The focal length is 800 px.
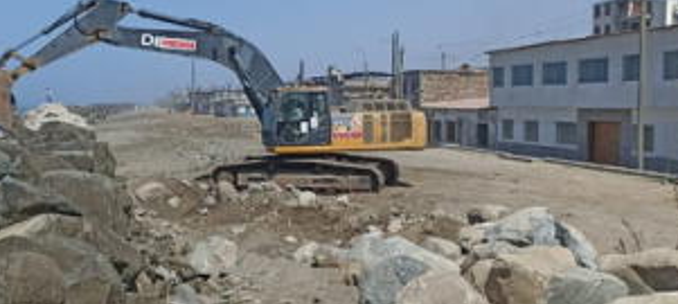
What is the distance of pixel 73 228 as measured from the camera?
755cm

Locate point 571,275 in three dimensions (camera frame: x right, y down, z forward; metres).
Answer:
(2.10, 1.14, 7.93)

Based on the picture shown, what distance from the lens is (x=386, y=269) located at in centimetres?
842

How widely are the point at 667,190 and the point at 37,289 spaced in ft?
71.8

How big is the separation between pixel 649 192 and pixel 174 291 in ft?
59.8

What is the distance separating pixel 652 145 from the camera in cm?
2989

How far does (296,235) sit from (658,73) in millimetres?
19777

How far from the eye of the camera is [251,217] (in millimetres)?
14985

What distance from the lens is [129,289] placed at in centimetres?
751

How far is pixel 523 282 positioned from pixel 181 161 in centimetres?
2367

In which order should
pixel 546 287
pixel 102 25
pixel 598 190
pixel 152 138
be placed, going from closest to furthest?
pixel 546 287 < pixel 102 25 < pixel 598 190 < pixel 152 138

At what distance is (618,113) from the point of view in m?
31.3

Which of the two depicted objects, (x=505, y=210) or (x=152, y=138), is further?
(x=152, y=138)

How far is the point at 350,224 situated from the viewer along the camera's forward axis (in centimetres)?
1443

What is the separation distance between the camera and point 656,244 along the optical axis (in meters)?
15.2

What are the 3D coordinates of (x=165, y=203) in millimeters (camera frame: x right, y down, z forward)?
(-3663, 1102, 16644)

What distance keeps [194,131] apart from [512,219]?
4607 cm

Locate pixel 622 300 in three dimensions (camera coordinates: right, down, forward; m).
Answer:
(2.40, 1.28, 7.51)

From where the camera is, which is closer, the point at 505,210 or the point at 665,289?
the point at 665,289

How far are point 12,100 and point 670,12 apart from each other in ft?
190

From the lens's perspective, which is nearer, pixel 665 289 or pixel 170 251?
pixel 665 289

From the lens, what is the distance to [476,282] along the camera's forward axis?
27.5 ft

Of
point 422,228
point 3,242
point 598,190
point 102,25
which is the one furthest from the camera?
point 598,190
